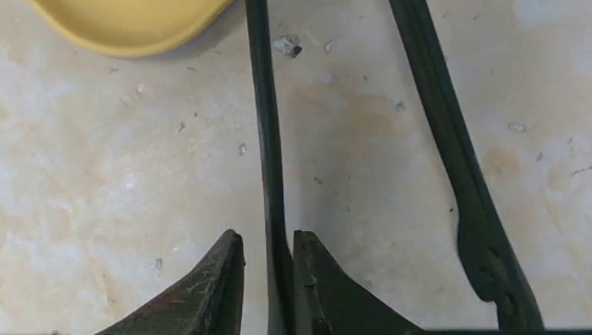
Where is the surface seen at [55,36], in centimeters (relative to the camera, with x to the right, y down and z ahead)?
(-8.4, -4.6, 18.0)

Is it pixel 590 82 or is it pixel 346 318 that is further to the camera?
pixel 590 82

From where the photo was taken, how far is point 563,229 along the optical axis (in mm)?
188

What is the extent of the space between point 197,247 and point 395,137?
0.080 meters

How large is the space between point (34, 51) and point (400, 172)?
0.135m

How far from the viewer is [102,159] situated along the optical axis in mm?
184

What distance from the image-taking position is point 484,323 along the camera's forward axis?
190mm

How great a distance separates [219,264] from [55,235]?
99 millimetres

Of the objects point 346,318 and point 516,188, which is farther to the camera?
point 516,188

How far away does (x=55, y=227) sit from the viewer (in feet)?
0.609

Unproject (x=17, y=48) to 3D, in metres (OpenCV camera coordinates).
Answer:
(-0.098, -0.042, 0.180)

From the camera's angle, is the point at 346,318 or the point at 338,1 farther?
the point at 338,1

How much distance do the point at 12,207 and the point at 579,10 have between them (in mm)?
211

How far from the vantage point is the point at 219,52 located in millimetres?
181

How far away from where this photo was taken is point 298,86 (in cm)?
18.2

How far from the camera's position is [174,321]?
8.3cm

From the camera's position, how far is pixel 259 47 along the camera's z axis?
0.161 metres

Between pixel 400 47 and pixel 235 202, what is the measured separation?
7.9cm

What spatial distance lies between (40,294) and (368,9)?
155 mm

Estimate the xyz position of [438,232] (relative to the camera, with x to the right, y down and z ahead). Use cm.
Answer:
(5.1, 2.3, 18.7)

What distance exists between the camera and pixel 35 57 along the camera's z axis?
0.181 m
